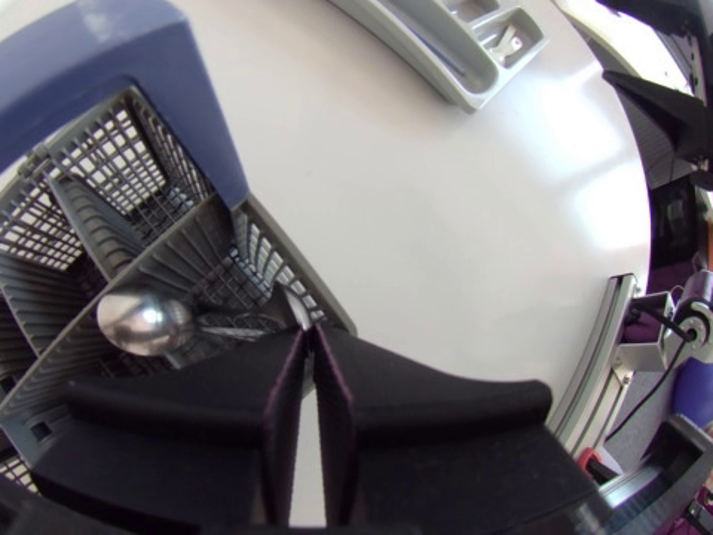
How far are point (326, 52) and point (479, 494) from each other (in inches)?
13.15

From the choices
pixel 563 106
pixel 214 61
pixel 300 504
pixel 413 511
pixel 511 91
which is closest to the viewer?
pixel 413 511

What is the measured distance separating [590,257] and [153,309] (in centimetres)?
42.3

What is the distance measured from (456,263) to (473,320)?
0.163ft

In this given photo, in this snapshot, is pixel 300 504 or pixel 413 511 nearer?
pixel 413 511

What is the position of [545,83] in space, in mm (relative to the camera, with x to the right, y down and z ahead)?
(277, -245, 367)

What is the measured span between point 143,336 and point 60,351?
46mm

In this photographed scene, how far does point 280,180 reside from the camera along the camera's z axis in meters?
0.241

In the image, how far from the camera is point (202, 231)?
0.132 meters

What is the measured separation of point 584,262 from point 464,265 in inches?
7.27

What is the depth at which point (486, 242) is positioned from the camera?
28.6 cm

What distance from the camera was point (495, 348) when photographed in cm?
27.5

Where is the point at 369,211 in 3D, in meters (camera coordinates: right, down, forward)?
(0.010, -0.043, 0.258)

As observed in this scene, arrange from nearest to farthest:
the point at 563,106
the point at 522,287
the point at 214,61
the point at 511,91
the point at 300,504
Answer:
1. the point at 300,504
2. the point at 214,61
3. the point at 522,287
4. the point at 511,91
5. the point at 563,106

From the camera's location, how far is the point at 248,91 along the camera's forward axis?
245 mm

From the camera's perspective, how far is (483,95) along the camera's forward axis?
0.901ft

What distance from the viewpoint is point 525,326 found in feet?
0.945

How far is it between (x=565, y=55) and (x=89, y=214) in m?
0.663

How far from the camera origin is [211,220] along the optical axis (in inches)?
5.23

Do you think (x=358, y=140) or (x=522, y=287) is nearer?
(x=358, y=140)

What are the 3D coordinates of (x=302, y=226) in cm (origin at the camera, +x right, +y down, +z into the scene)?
(-3.9, -3.0, 24.1)

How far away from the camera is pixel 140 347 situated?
0.102 m

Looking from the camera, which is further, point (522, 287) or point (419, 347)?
point (522, 287)
